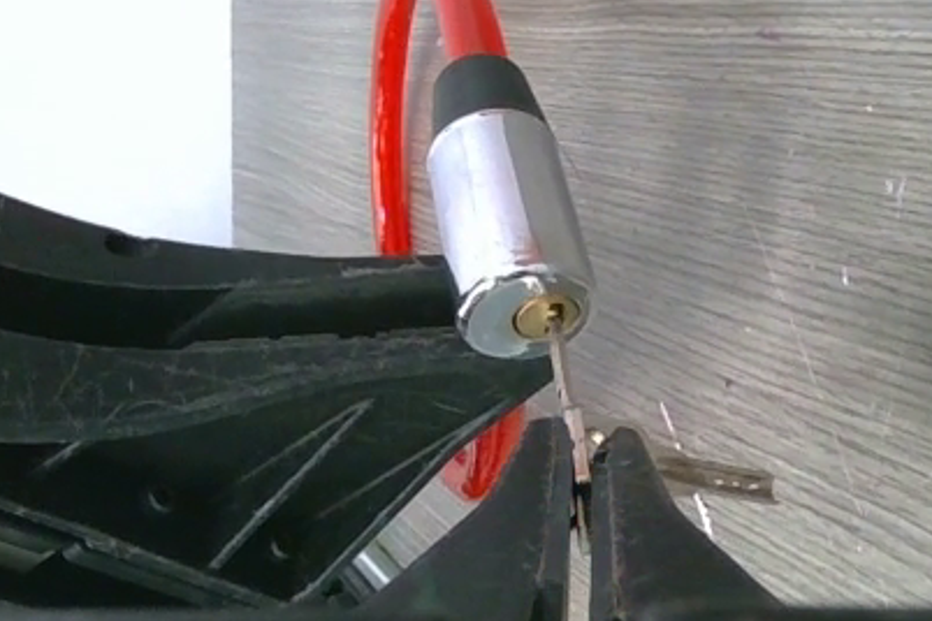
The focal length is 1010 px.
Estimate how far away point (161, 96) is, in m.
0.63
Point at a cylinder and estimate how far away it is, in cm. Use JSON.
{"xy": [506, 216], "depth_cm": 16.9}
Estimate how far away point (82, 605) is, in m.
0.19
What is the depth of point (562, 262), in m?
0.17
